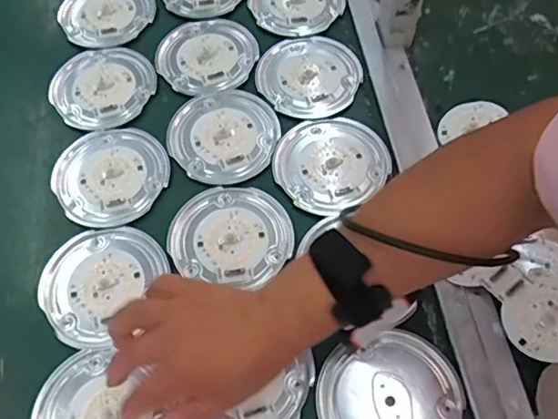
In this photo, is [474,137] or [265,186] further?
[265,186]

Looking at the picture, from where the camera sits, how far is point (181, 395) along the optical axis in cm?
35.9

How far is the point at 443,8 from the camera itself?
60.1 centimetres

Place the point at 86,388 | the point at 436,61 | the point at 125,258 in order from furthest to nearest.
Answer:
the point at 436,61 → the point at 125,258 → the point at 86,388

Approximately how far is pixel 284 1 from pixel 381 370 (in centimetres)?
40.8

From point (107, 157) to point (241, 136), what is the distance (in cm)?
12.8

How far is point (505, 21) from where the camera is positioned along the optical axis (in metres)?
0.591

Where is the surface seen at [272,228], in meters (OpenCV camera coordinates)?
(-0.006, 0.016, 0.481)

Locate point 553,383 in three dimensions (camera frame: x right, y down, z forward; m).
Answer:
(0.200, 0.127, 0.405)

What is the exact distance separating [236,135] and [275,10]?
0.572ft

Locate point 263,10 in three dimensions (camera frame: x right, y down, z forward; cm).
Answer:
(-1.7, -22.0, 61.0)

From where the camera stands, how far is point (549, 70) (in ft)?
1.845

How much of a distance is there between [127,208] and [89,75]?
0.526 ft

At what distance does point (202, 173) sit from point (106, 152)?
9.4cm

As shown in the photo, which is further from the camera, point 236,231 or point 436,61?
point 436,61

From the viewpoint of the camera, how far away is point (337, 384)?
16.48 inches

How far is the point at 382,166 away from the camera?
0.512 metres

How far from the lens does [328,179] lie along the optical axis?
1.651ft

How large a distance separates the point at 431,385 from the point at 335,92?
29.0cm

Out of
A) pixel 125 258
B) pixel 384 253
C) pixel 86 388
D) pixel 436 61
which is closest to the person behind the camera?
pixel 384 253

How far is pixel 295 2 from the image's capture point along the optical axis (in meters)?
0.611

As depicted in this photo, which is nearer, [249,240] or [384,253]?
[384,253]

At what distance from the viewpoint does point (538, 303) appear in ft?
1.391
